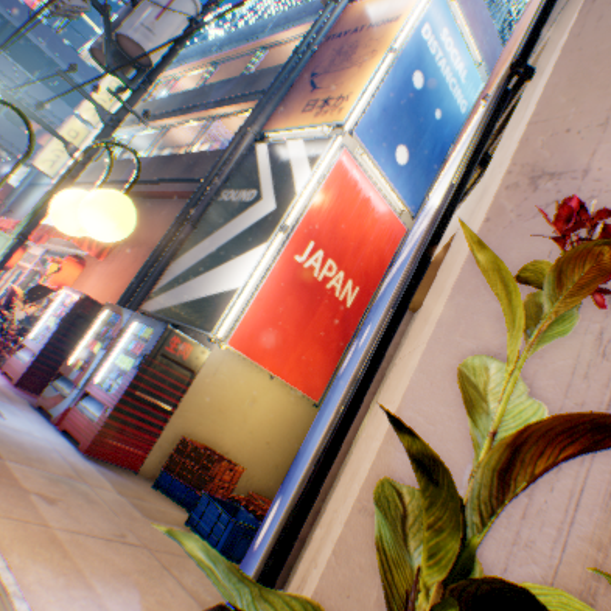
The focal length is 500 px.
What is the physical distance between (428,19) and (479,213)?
31.3 ft

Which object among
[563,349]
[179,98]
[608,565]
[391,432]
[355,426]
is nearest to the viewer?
[608,565]

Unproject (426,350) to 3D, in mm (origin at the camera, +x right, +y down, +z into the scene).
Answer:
(620, 224, 2453)

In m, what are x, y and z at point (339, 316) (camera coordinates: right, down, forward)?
(0.74, 0.21, 10.01)

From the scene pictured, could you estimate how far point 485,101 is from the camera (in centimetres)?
401

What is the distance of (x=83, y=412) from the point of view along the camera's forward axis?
26.0 ft

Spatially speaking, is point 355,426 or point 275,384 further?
point 275,384

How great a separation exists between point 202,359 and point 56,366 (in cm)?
380

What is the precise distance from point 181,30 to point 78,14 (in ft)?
5.66

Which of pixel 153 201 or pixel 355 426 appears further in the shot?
pixel 153 201

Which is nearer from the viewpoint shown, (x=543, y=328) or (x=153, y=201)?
(x=543, y=328)

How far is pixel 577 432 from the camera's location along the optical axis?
136cm

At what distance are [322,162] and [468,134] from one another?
17.1 feet

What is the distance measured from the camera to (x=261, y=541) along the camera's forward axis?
3.51 metres

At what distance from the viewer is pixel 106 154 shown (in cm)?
2134

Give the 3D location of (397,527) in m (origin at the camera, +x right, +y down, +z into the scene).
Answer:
(0.33, 0.77, 1.73)

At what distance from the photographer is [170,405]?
8.03 metres

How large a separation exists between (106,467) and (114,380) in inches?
55.9

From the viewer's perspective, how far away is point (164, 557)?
16.1ft

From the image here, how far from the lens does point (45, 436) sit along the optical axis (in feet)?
24.2

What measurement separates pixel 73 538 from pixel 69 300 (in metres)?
7.68

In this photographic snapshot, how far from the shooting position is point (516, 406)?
1.72m

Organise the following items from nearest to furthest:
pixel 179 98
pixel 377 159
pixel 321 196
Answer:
pixel 321 196
pixel 377 159
pixel 179 98
